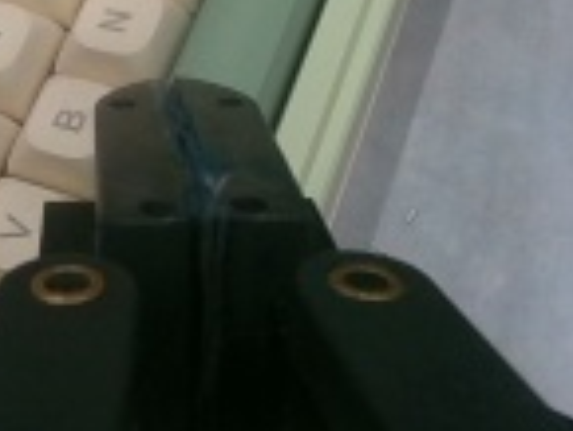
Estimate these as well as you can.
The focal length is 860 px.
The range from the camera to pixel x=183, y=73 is 5.3 inches.
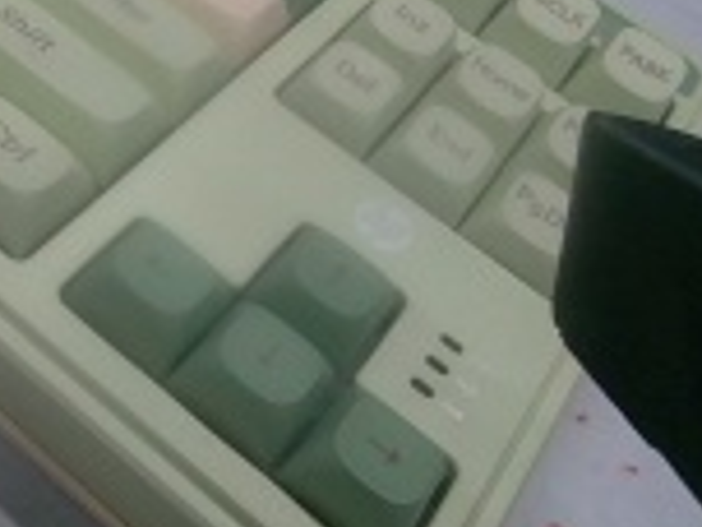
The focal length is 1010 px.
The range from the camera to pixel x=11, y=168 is 5.4 inches.
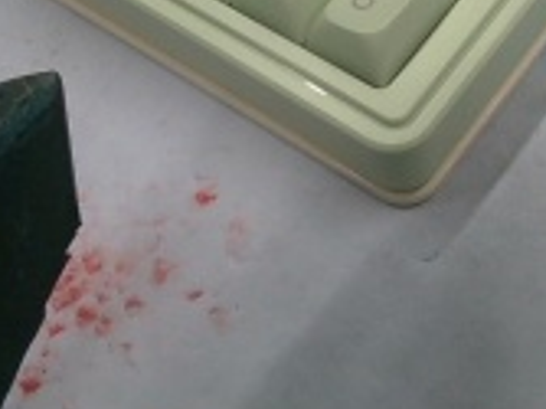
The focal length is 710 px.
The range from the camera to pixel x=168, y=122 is 6.3 inches.
